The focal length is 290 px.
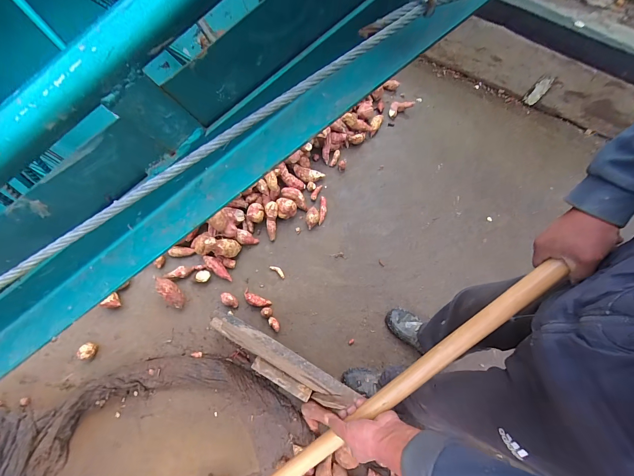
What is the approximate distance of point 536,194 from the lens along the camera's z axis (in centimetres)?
156.9

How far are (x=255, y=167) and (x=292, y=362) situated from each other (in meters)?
0.75

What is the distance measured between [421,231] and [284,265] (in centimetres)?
73.7

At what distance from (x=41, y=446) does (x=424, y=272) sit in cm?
162.4

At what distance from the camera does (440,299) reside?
1.31m

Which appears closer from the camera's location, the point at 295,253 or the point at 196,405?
the point at 196,405

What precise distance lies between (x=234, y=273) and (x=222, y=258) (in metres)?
0.08

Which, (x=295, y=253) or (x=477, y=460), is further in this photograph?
(x=295, y=253)

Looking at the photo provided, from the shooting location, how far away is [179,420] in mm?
1070

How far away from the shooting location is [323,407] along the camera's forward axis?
106.4 centimetres

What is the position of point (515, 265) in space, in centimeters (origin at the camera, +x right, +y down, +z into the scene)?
(95.0, 12.9, 137.5)

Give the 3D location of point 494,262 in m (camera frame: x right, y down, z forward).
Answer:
(0.867, 0.120, 1.402)

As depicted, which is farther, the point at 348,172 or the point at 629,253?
the point at 348,172

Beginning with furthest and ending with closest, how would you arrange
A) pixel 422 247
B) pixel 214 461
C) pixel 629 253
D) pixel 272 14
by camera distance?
1. pixel 422 247
2. pixel 214 461
3. pixel 629 253
4. pixel 272 14

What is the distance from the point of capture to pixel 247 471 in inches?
40.48

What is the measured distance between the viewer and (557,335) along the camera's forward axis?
1.309 ft

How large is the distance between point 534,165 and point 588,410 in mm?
1730

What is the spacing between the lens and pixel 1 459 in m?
0.98

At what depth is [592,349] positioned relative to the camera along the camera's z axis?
337mm

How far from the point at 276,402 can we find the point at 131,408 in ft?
1.81

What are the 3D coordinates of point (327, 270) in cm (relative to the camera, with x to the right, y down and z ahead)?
(4.8, 15.0, 133.5)

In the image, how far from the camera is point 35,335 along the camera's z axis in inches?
10.31

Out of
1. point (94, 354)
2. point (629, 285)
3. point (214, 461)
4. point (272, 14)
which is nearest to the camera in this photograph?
point (272, 14)
